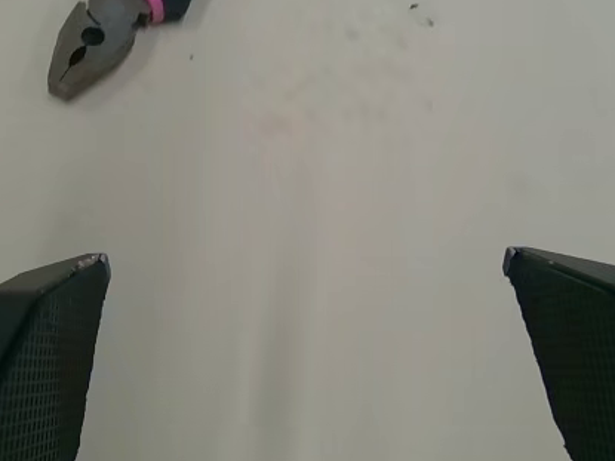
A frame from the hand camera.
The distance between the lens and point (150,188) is 230mm.
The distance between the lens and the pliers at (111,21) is 233mm.
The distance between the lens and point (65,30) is 228mm.
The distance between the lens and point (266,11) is 276mm.
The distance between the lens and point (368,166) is 268mm.
